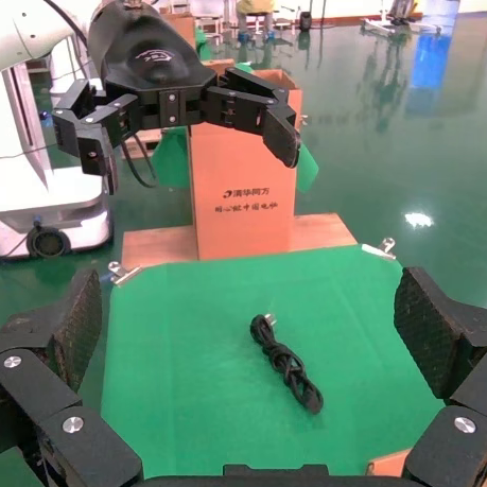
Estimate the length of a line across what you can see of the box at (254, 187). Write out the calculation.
True span ≈ 41.5 cm
Opposite edges: (192, 192), (295, 185)
Span in pixels = √((295 - 192)² + (192 - 185)²) = 103 px
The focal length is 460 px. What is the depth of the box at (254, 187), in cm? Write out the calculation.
Depth = focal length · true span / span in pixels = 460 · 41.5 / 103 = 185.3 cm
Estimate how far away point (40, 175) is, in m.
2.15
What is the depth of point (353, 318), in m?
0.83
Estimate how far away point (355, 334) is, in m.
0.79
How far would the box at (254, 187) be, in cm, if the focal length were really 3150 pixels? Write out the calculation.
Depth = focal length · true span / span in pixels = 3150 · 41.5 / 103 = 1269.2 cm
